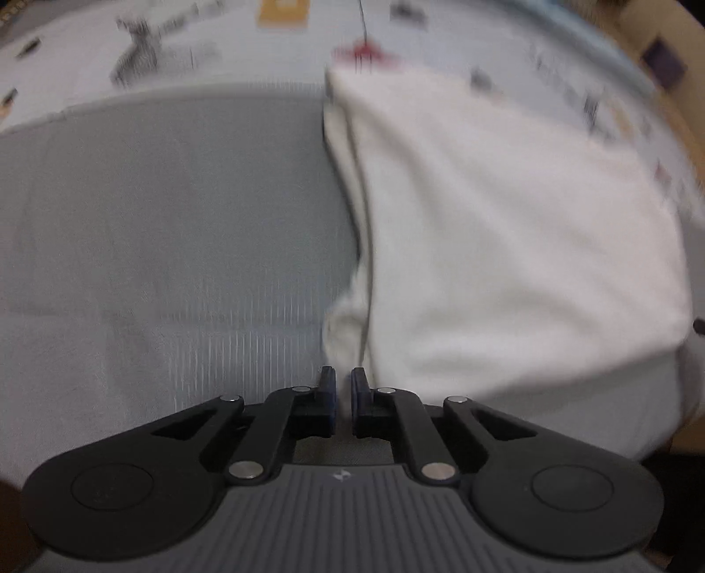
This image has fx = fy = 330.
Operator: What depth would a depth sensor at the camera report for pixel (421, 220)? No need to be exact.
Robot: 8in
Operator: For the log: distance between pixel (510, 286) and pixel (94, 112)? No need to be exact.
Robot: 15in
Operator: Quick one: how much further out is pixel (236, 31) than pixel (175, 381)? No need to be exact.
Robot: 3in
